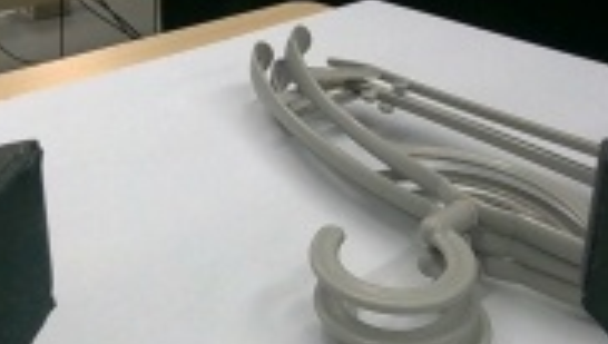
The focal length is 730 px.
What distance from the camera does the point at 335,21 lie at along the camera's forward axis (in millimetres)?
659

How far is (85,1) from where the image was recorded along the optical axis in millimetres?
1720

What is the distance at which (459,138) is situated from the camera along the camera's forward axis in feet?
1.521

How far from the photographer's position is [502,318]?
0.317 metres

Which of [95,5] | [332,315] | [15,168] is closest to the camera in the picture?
[15,168]

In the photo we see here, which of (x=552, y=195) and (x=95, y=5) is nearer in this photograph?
(x=552, y=195)

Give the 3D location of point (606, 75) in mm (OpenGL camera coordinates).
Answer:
(235, 76, -575)

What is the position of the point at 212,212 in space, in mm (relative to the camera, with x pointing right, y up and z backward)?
(-48, -20, -377)

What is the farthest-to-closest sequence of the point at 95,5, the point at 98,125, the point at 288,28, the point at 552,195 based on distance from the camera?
1. the point at 95,5
2. the point at 288,28
3. the point at 98,125
4. the point at 552,195

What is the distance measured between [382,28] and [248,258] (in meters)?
0.366

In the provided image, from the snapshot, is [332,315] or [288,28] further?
[288,28]

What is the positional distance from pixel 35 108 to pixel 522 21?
32.36 inches

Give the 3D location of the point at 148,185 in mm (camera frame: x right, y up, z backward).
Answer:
(-86, -7, -395)

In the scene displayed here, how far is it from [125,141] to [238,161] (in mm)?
73

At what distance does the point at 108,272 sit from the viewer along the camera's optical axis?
328 millimetres

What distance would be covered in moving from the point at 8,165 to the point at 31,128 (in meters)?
0.382

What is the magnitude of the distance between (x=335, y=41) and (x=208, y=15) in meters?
0.995

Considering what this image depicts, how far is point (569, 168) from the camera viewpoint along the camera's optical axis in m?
0.397

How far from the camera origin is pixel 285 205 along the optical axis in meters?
0.386

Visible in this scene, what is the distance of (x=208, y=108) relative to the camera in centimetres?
48.5

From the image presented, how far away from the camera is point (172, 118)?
1.537 feet

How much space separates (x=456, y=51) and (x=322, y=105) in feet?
0.735

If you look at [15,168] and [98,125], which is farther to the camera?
[98,125]
